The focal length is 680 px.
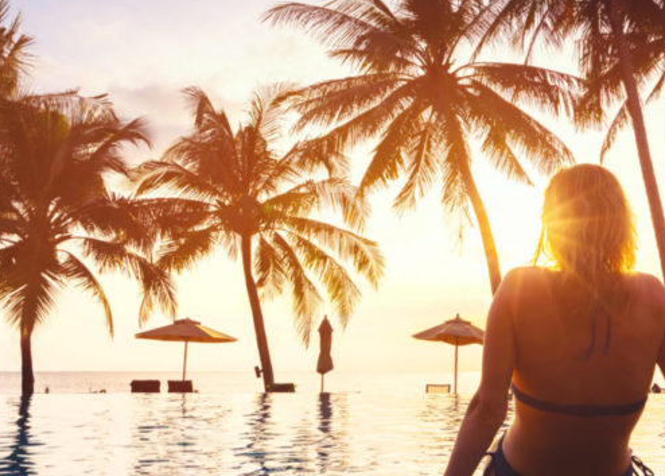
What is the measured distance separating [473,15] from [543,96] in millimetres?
2685

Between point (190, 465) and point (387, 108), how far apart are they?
1152cm

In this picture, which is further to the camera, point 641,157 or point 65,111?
point 65,111

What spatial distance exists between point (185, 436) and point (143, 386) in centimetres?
1204

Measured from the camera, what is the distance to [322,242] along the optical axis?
818 inches

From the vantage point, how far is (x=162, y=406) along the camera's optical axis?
13881 millimetres

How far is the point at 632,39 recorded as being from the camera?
18243 millimetres

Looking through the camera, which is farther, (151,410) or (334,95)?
(334,95)

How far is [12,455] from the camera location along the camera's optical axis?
7727 mm

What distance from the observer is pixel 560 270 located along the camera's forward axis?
92.8 inches

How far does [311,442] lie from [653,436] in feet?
15.2

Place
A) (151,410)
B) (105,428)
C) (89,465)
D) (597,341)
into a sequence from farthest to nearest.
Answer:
(151,410), (105,428), (89,465), (597,341)

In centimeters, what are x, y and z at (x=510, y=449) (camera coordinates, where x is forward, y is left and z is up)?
(275, -74, -88)

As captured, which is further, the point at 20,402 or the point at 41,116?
the point at 41,116

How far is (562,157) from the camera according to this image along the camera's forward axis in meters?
16.3

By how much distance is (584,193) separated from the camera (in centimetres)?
232

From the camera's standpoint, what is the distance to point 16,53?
2311 cm

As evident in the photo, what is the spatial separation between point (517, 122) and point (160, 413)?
10.3 metres

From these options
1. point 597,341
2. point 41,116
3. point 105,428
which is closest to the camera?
point 597,341

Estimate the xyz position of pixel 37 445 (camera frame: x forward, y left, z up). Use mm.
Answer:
(8476, 3630, -2557)

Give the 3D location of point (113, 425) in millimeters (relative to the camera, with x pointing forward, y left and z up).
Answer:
(10504, 3345, -2873)

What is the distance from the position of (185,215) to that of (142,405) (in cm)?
749

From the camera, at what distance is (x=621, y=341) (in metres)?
2.34
